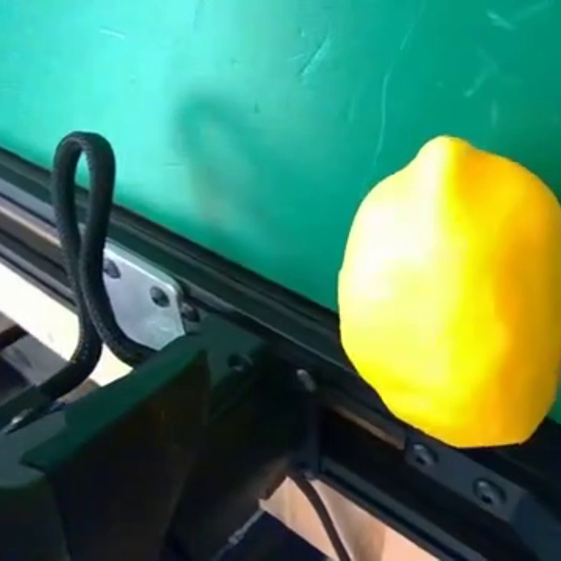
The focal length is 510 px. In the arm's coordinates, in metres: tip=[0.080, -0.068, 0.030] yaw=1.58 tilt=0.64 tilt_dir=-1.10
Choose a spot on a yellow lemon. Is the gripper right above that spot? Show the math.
Yellow lemon: at (457, 279)
Where the gripper would land: (394, 373)
Error right in the image ~ 0.009 m
Error up in the image ~ 0.025 m
Image right, in the arm's axes = (cos(yaw), sin(yaw)) = (cos(1.58), sin(1.58)) = (-0.009, 1.000)
Image up, in the arm's axes = (-sin(yaw), cos(yaw)) = (-1.000, -0.009)
Move = error right * image right + error up * image up = 0.009 * (-0.009, 1.000) + 0.025 * (-1.000, -0.009) = (-0.025, 0.009) m
New position = tip + move = (0.080, -0.068) + (-0.025, 0.009) = (0.055, -0.059) m
Length of the move = sqrt((-0.025)**2 + 0.009**2) = 0.027 m
Lined up (within 0.02 m)? 0.027 >= 0.02, so no
